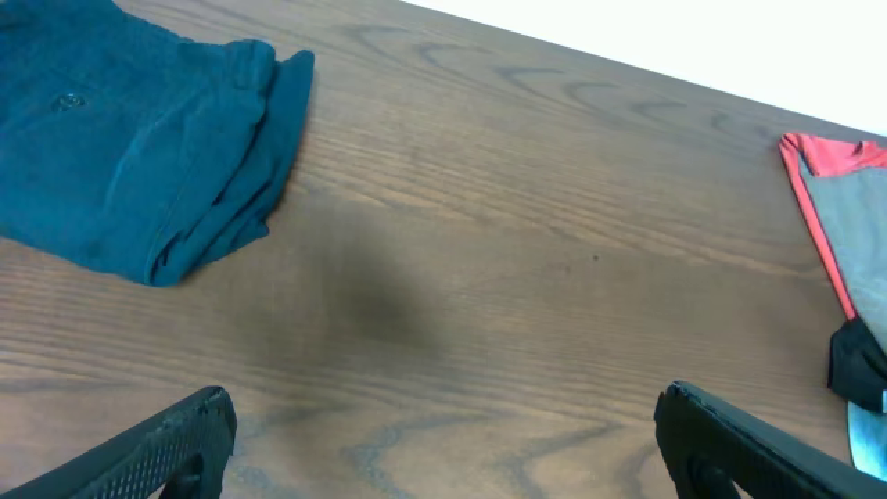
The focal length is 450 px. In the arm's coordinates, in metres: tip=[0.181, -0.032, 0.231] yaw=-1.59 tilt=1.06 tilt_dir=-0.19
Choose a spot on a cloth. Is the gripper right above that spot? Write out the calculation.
Cloth: pixel (153, 118)
Spot straight below the gripper: (336, 496)
Offset right in the image ~ -0.188 m
Offset up in the image ~ 0.263 m
Image right, in the arm's axes = (cos(yaw), sin(yaw)) = (cos(-1.59), sin(-1.59)) = (-0.019, -1.000)
Image up, in the arm's axes = (-sin(yaw), cos(yaw)) = (1.000, -0.019)
Move = offset right * image right + offset up * image up = -0.188 * (-0.019, -1.000) + 0.263 * (1.000, -0.019) = (0.267, 0.183) m
Target = tip + move = (0.181, -0.032) + (0.267, 0.183) = (0.448, 0.151) m
Length of the move = sqrt(0.267**2 + 0.183**2) = 0.324 m
Lined up (within 0.02 m)? 0.324 >= 0.02, so no
